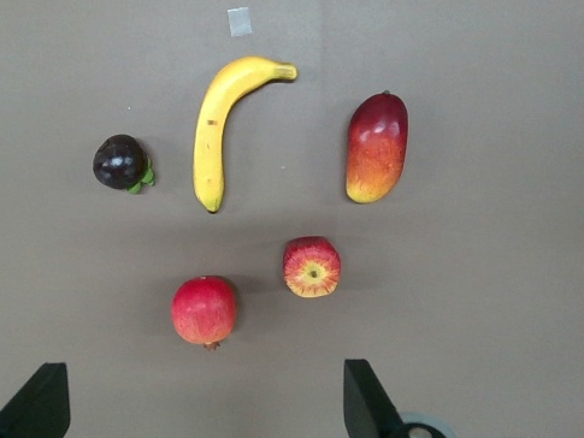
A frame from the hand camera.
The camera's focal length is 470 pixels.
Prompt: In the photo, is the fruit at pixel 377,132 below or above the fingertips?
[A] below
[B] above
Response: B

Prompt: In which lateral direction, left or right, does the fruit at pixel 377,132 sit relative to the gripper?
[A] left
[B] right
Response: B

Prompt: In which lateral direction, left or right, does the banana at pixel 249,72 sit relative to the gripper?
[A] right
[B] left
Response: A

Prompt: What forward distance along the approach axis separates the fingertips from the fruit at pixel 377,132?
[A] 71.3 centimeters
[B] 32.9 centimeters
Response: B

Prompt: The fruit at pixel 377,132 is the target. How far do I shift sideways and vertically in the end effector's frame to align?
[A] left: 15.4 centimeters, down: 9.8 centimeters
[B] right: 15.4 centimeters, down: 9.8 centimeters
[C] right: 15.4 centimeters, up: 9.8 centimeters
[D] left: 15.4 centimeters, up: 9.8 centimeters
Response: C

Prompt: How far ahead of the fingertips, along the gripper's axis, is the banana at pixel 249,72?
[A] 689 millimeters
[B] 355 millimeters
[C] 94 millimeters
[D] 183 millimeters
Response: B

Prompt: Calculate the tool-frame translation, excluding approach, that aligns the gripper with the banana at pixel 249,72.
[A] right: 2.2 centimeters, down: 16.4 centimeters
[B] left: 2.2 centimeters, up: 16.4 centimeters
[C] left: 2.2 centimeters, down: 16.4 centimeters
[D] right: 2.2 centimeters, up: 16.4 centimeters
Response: D

